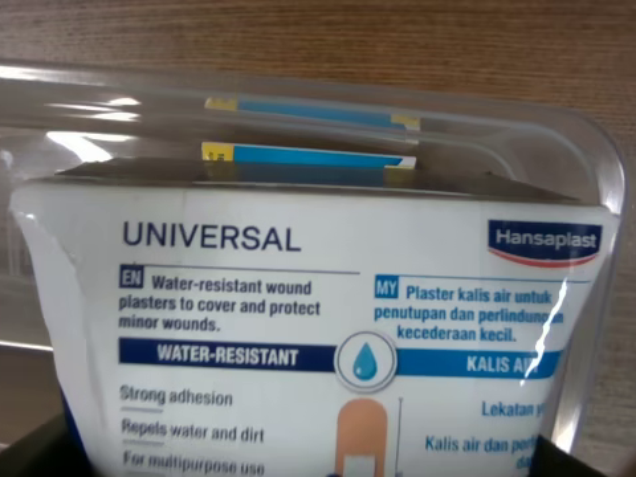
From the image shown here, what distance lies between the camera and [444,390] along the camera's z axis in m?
0.059

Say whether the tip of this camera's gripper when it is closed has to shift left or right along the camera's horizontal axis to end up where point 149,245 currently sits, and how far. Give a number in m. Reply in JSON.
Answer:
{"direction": "left", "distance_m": 0.017}

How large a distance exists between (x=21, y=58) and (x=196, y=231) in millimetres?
201

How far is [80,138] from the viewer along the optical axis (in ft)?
0.639

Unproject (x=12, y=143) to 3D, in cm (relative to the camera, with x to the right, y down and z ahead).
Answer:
(-14.7, -4.6, 19.7)

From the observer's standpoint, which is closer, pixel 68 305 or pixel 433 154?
pixel 68 305

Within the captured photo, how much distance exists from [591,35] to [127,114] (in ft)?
0.673

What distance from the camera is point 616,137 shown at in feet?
0.635

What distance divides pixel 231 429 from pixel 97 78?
18.9 centimetres

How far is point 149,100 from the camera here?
0.191 meters

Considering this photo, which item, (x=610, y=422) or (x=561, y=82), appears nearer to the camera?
(x=561, y=82)

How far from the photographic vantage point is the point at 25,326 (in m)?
0.213

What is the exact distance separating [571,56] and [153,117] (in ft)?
0.608

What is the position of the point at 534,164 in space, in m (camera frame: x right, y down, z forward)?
(0.095, -0.032, 0.194)

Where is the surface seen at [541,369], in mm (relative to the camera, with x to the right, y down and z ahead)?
(30, 18, 59)

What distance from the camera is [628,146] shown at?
19.4 cm

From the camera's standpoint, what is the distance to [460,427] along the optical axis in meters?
0.060

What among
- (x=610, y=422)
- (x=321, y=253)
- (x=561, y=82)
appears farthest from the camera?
(x=610, y=422)

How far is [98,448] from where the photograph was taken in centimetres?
5.9

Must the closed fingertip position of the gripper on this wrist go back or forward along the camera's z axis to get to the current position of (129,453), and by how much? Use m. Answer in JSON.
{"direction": "back", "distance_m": 0.036}

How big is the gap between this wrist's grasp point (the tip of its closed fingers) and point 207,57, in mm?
157

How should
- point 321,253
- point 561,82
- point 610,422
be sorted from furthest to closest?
point 610,422, point 561,82, point 321,253

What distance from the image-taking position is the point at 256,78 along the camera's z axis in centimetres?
19.1

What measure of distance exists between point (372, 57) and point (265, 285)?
16.1cm

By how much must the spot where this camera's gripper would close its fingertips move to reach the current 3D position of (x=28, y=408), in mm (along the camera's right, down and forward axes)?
(-150, 57, 126)

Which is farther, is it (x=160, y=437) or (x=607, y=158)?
(x=607, y=158)

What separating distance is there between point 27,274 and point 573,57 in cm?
27.4
